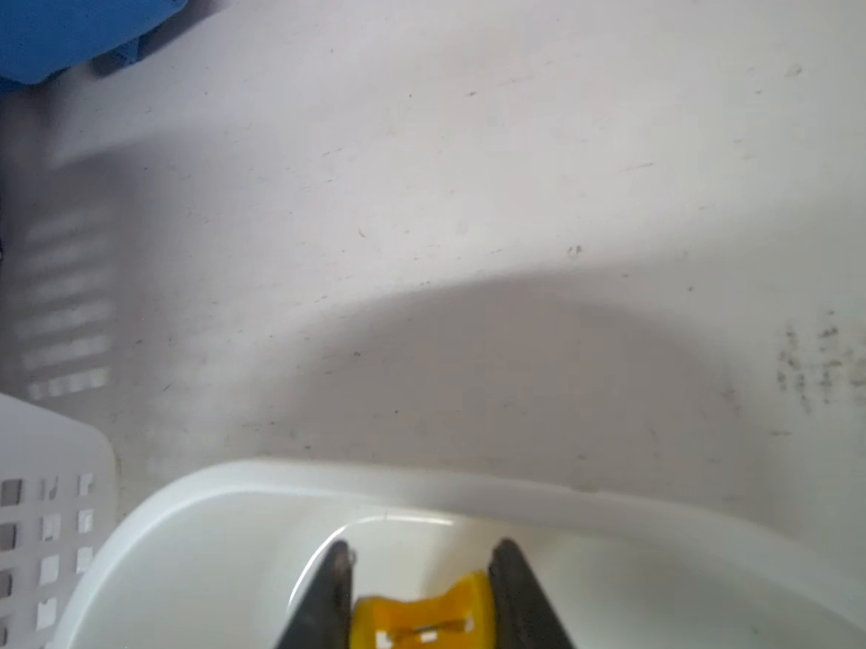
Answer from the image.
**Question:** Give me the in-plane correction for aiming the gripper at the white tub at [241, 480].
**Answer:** 3.4 centimetres left; 1.4 centimetres up.

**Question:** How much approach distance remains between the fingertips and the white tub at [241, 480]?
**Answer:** 0.6 centimetres.

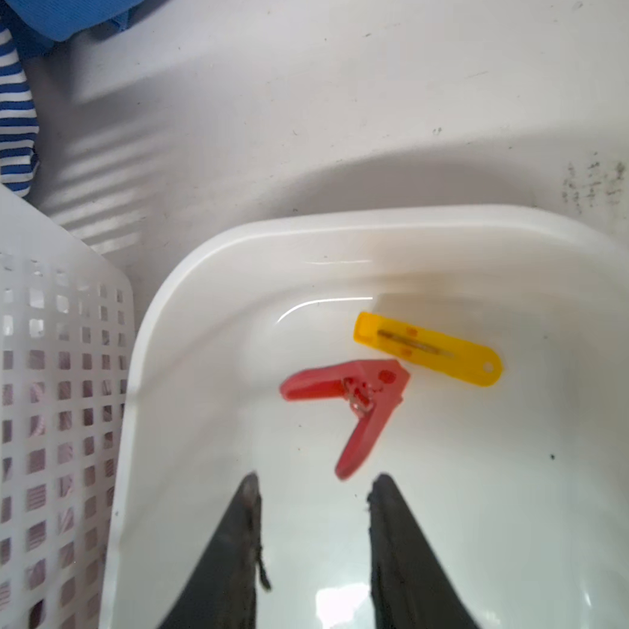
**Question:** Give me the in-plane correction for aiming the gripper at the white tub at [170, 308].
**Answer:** 5.0 centimetres left; 1.2 centimetres up.

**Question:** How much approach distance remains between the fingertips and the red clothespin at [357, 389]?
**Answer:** 6.8 centimetres.

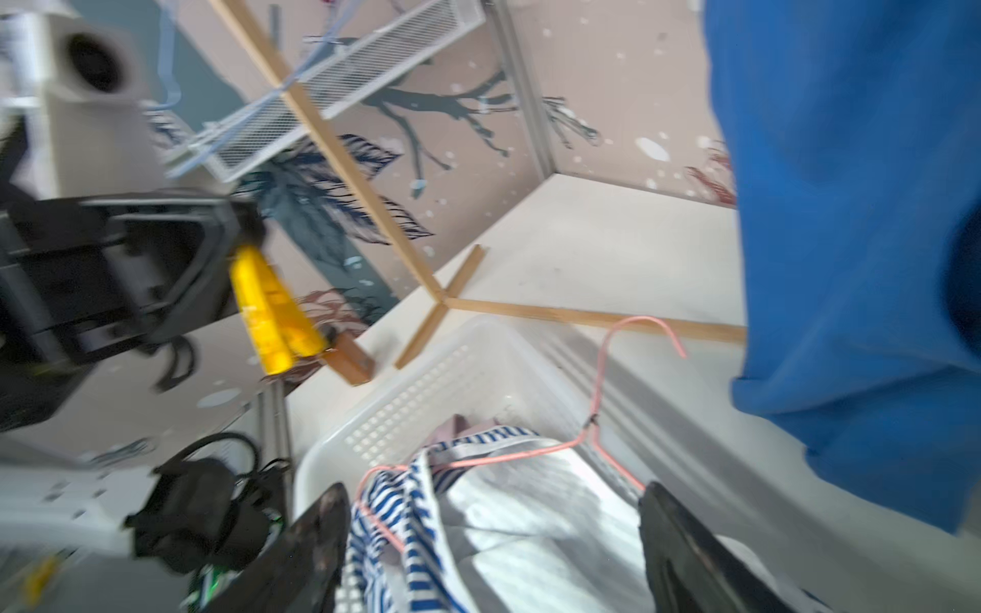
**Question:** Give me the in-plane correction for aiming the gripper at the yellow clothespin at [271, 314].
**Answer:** 9.9 centimetres left; 1.6 centimetres up.

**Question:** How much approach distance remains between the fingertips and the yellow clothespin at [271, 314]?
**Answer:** 7.1 centimetres.

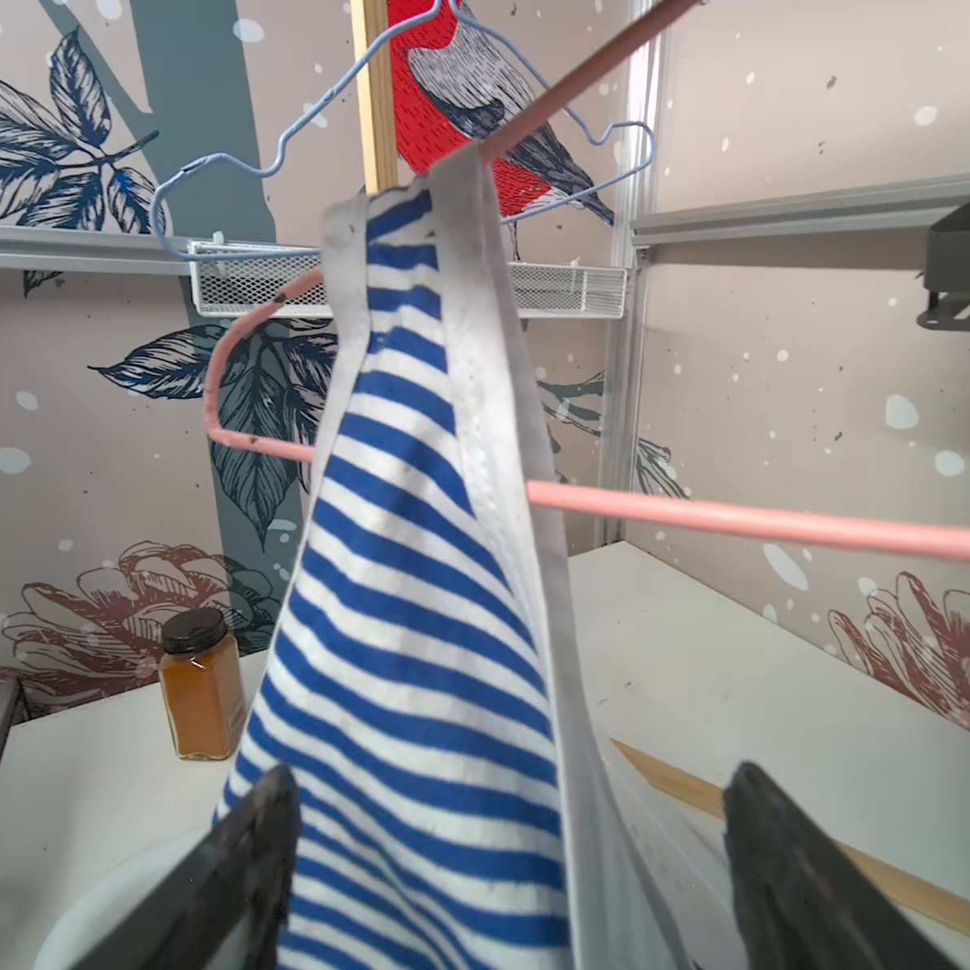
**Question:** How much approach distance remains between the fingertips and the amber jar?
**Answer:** 23.6 centimetres.

